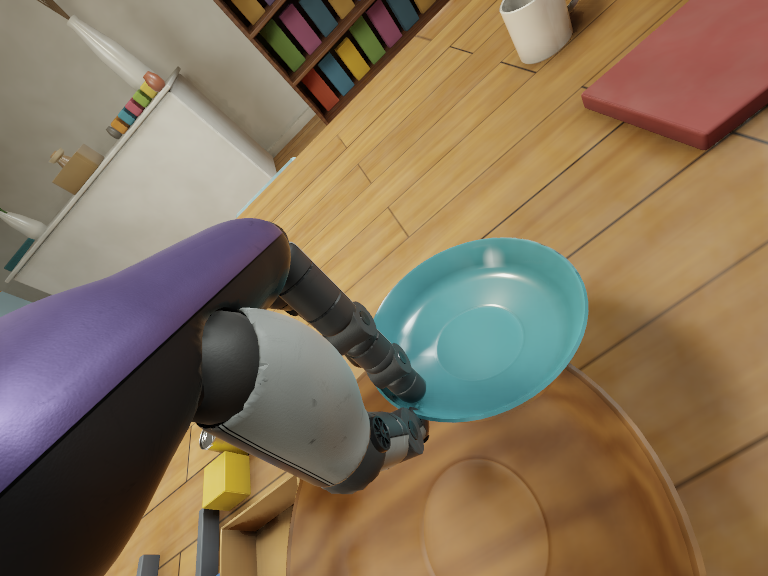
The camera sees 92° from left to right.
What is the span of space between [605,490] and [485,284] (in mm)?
186

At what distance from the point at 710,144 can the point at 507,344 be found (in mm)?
311

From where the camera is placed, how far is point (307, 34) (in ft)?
9.252

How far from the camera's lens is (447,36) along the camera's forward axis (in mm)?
891

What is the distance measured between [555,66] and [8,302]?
4.047 m

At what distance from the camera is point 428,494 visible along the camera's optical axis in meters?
0.375

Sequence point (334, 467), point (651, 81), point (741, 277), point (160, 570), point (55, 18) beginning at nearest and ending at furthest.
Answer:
point (334, 467) < point (741, 277) < point (651, 81) < point (160, 570) < point (55, 18)

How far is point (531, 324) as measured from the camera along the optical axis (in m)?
0.301

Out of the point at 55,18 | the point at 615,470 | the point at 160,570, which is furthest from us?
the point at 55,18

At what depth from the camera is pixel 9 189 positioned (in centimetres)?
330.4

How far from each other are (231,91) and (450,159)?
3.489 meters

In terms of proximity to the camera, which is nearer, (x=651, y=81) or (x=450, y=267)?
(x=450, y=267)

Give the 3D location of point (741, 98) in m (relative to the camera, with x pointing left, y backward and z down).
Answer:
(-0.351, -0.361, -0.186)

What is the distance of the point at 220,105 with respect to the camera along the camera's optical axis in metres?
3.406

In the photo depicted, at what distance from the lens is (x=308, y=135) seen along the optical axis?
339.2 centimetres

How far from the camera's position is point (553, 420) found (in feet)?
1.046

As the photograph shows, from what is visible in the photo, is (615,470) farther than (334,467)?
Yes

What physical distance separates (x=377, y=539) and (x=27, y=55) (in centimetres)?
419.0

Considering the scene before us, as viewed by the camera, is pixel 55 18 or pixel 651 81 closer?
pixel 651 81

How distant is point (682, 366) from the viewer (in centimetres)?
30.7

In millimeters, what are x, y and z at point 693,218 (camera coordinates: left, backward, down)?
(-301, -358, -68)

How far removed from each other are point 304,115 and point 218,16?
0.973 metres

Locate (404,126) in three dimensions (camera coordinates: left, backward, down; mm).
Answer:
(-45, -801, -352)
